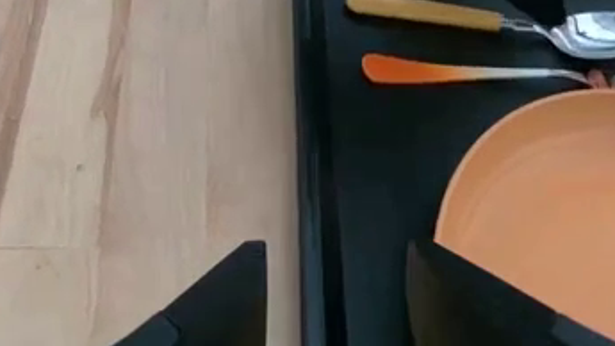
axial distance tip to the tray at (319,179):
0.170 m
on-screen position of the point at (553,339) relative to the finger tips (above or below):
below
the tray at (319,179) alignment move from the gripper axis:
0.008 m right, 0.052 m down
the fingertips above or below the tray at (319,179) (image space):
below
